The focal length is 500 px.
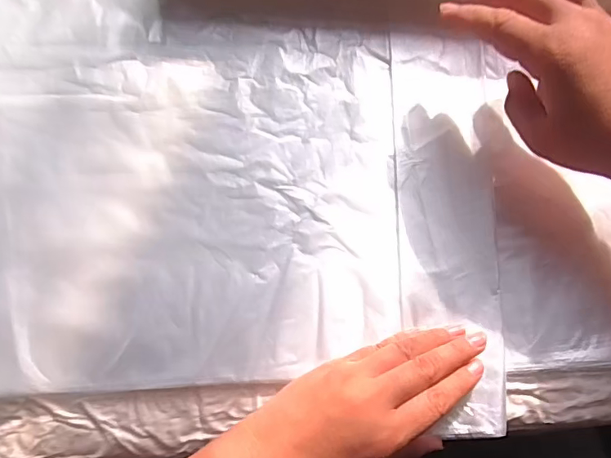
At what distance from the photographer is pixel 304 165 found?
1.091 feet

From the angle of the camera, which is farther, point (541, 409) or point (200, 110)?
point (200, 110)

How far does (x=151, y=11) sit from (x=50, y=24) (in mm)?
66

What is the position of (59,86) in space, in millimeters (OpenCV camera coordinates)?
(-152, -87, 362)

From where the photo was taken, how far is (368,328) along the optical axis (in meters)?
0.300

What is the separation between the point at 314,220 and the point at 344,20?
13.7cm

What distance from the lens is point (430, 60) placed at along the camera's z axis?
1.110ft

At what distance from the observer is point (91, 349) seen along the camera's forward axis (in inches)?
12.52

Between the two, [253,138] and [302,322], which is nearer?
[302,322]

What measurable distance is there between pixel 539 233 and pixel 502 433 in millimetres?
128

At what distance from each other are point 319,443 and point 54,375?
172 millimetres

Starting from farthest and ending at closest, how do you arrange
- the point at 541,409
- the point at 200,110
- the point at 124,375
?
1. the point at 200,110
2. the point at 124,375
3. the point at 541,409

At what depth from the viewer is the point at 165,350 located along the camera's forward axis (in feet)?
1.027

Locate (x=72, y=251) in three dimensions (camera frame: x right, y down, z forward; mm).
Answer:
(-140, 17, 335)

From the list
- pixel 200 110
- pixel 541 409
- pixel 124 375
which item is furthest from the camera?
pixel 200 110

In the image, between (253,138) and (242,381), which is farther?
(253,138)

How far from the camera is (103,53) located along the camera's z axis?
367 millimetres

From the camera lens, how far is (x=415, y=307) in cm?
29.9

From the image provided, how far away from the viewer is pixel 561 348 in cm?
27.8

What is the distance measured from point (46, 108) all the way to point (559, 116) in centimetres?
31.2

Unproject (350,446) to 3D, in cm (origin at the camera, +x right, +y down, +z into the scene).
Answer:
(2.3, 11.1, 23.8)

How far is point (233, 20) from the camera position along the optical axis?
0.363m

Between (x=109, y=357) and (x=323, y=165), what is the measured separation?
17.7cm
